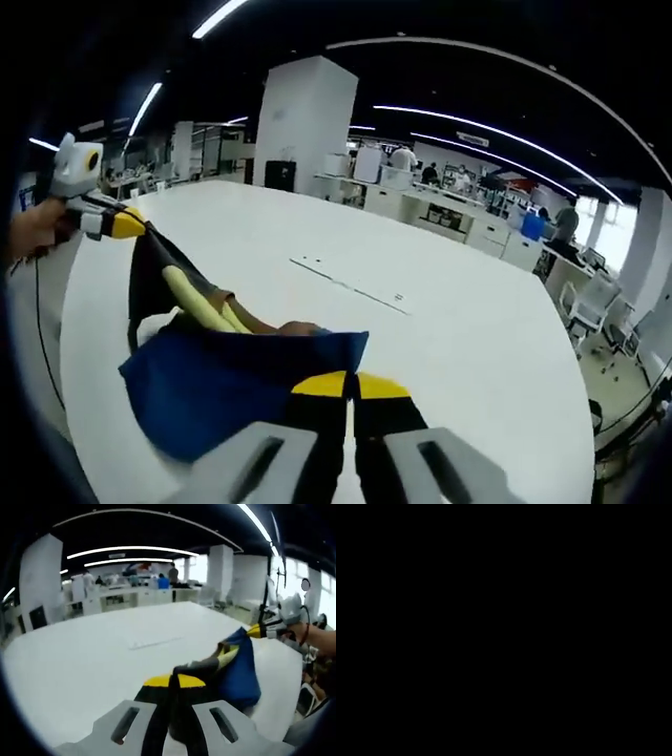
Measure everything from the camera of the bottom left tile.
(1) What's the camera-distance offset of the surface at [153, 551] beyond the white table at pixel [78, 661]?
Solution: 4.671 m
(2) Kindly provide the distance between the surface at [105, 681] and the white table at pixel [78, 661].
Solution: 0.171 m
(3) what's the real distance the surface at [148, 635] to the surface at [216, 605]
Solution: 3.194 m
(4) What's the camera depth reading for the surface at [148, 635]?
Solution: 0.525 m
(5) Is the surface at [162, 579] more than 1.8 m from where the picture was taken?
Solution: yes
